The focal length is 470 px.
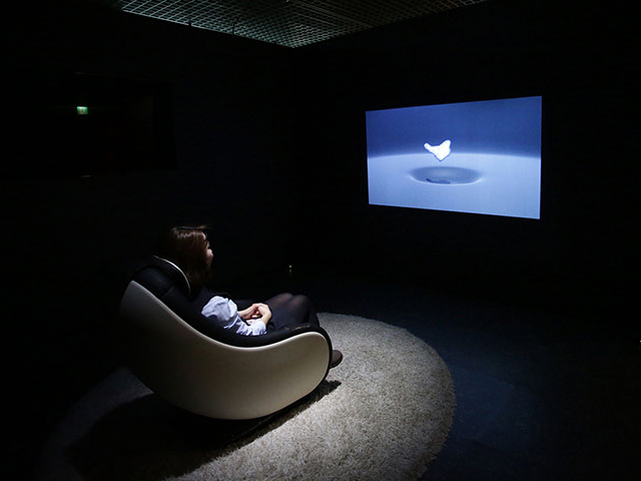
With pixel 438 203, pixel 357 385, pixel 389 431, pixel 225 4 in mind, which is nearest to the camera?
pixel 389 431

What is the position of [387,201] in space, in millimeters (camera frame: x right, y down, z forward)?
(745, -431, 5270)

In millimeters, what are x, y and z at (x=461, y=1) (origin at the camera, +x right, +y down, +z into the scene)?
(1196, -2031, 4009)

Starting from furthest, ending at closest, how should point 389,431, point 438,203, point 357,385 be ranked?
1. point 438,203
2. point 357,385
3. point 389,431

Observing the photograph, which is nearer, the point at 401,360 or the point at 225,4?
the point at 401,360

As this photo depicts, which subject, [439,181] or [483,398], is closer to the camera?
[483,398]

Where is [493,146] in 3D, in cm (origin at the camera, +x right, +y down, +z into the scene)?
(157, -85, 427)

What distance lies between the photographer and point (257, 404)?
2.47 meters

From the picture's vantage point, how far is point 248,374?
7.72 feet

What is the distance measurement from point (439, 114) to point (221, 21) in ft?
7.68

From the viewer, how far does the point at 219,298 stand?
8.33 feet

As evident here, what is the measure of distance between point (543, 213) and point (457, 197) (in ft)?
2.68

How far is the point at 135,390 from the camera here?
3104 mm

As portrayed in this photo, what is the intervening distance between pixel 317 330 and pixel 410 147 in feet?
9.37

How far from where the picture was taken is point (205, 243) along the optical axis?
250cm

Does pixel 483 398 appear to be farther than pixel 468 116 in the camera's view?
No

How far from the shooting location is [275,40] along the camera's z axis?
542cm

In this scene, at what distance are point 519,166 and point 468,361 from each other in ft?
6.00

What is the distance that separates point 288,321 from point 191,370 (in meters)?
0.80

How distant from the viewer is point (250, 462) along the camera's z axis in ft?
7.68

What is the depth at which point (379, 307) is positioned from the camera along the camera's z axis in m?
4.50

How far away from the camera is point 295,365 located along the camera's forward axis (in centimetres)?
255

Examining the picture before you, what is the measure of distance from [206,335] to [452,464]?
1.34 meters
